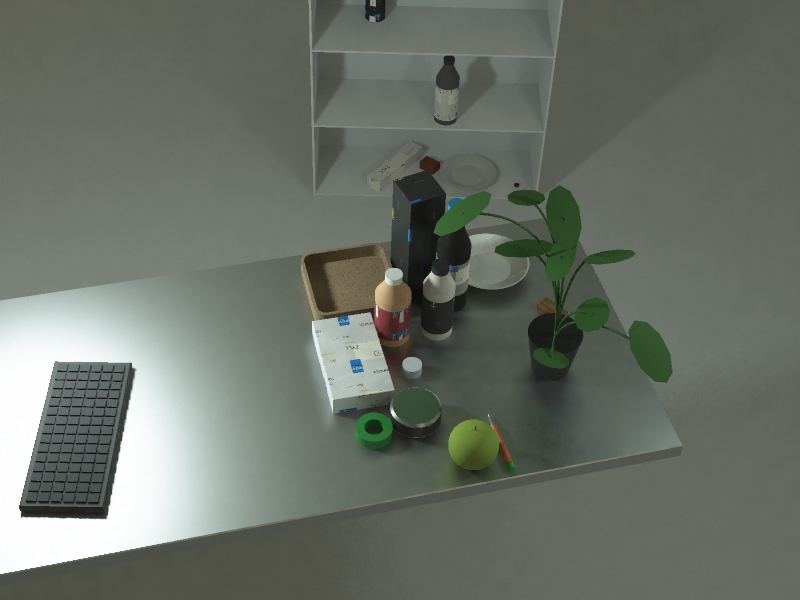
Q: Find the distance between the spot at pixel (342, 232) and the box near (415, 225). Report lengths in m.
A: 1.38 m
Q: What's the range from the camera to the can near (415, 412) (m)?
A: 2.16 m
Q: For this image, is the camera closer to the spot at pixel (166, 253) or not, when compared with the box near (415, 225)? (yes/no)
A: no
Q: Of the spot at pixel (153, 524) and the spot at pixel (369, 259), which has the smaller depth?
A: the spot at pixel (153, 524)
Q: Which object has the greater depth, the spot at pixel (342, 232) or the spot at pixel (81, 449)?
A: the spot at pixel (342, 232)
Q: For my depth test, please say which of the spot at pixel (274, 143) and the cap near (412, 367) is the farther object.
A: the spot at pixel (274, 143)
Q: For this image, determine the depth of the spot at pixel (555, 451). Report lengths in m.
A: 2.16 m
